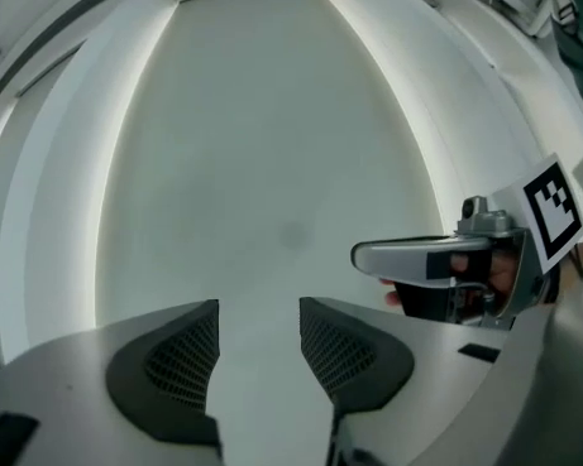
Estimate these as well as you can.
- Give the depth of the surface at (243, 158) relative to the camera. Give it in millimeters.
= 349
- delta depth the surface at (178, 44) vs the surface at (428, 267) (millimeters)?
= 260
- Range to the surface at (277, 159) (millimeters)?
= 353
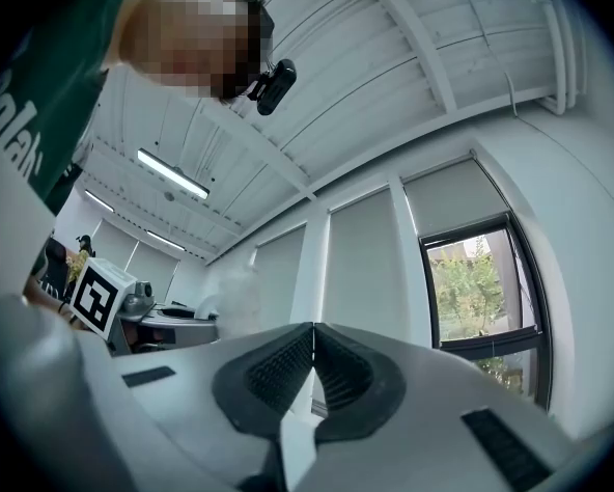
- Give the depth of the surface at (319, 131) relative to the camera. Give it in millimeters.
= 1219
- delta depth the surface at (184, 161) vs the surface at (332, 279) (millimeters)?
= 263
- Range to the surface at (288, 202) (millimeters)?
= 1883
